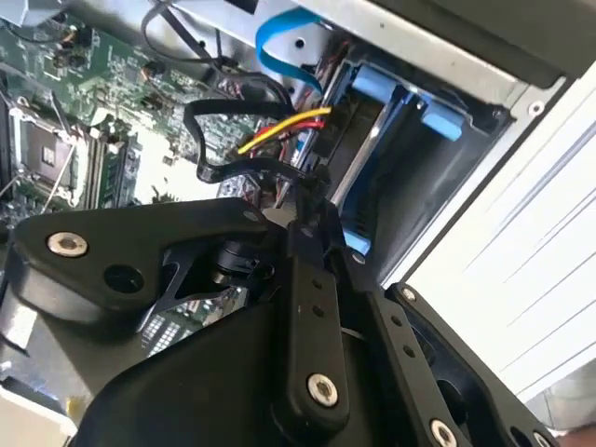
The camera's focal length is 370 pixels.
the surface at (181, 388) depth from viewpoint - 0.060 metres
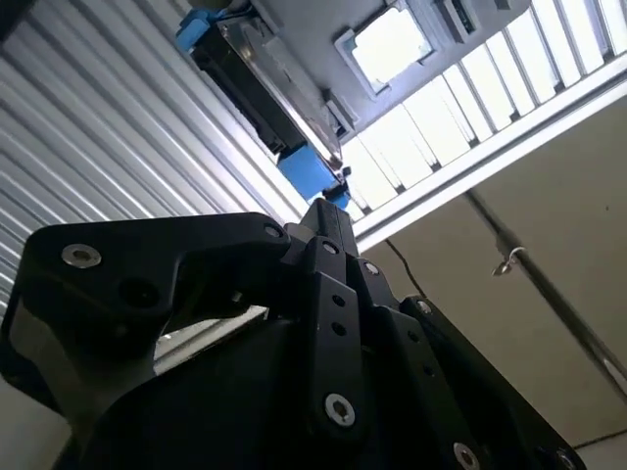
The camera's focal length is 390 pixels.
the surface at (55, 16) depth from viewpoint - 0.303 metres
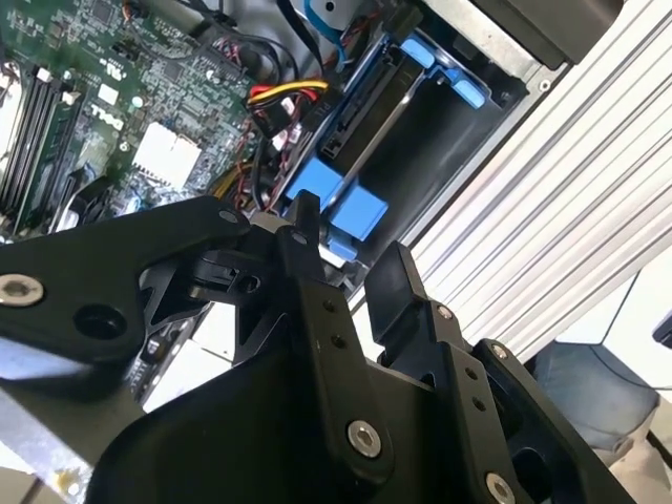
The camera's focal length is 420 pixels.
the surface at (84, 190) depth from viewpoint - 0.312 metres
